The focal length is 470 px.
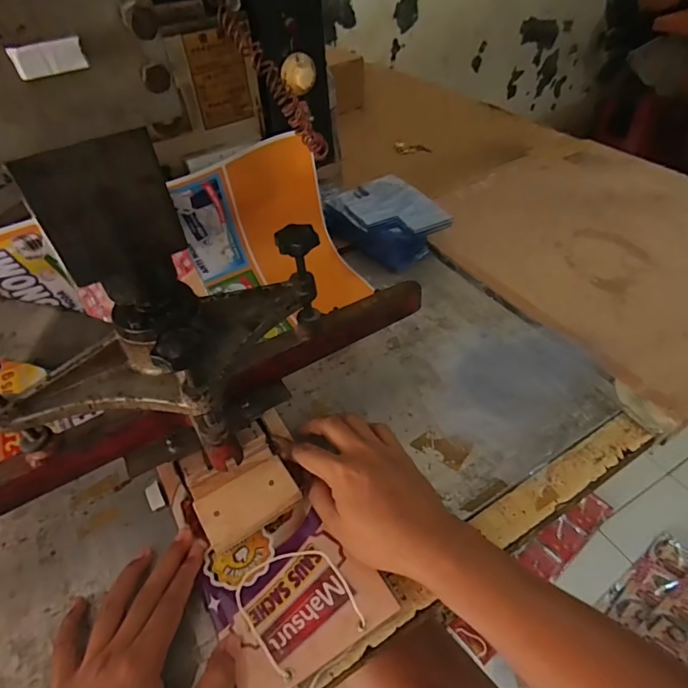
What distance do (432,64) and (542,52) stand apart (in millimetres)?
630

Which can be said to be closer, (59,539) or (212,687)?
(212,687)

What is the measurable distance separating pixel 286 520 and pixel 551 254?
0.494 metres

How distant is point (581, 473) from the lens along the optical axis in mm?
423

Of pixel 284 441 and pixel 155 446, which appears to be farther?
pixel 284 441

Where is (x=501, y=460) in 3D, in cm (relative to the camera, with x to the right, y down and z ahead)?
(14.5, 10.7, 43.0)

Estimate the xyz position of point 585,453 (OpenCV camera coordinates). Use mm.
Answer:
(226, 102, 436)

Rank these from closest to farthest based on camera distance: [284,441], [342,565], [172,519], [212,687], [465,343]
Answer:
1. [212,687]
2. [342,565]
3. [172,519]
4. [284,441]
5. [465,343]

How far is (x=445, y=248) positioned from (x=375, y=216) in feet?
0.369

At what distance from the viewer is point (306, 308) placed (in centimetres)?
42.8

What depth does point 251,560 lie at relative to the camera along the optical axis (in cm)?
38.1

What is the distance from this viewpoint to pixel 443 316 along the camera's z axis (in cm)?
57.5

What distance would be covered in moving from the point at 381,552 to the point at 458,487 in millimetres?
105

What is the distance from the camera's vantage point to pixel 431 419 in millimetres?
468

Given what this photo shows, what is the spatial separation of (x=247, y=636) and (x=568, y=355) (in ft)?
1.343

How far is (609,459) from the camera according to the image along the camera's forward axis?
0.430 m

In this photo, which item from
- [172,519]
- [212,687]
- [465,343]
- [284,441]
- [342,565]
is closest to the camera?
[212,687]

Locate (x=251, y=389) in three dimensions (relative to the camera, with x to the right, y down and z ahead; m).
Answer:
(-0.085, 0.042, 0.429)

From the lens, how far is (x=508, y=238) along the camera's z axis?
0.678 m

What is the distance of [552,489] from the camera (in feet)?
1.355

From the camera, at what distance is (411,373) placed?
0.511 metres

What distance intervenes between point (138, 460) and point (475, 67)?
2262mm

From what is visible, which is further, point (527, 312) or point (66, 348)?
point (527, 312)
